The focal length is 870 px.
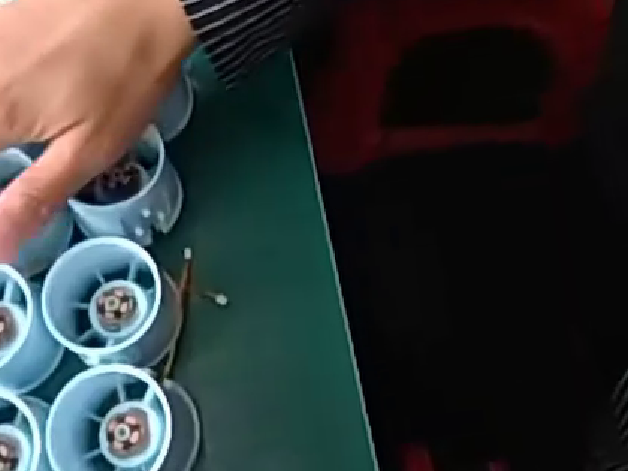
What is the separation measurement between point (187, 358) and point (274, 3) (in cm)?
17.5

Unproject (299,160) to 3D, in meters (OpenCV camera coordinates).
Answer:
(-0.008, -0.041, 0.475)

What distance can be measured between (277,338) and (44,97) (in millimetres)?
162

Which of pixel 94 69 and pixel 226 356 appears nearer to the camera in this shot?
pixel 94 69

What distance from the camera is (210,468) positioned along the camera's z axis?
16.31 inches

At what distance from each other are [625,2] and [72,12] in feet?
2.628

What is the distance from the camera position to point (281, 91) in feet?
1.564

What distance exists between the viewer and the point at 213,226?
450 mm

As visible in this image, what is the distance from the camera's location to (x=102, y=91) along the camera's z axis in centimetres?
36.6

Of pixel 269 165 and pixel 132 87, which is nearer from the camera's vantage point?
pixel 132 87

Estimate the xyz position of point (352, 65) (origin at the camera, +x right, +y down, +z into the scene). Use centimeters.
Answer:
(4.5, -20.3, 101.6)

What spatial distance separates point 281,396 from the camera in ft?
1.408

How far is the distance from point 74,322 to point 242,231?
94 mm

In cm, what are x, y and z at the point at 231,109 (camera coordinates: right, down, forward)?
(-4.6, -6.9, 47.0)

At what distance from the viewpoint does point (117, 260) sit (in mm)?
434

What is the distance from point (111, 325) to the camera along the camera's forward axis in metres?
0.408

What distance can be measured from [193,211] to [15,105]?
0.118 metres

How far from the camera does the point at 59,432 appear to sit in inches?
16.00

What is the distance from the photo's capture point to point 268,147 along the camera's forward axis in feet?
1.552

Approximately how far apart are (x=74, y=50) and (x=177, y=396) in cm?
16.7
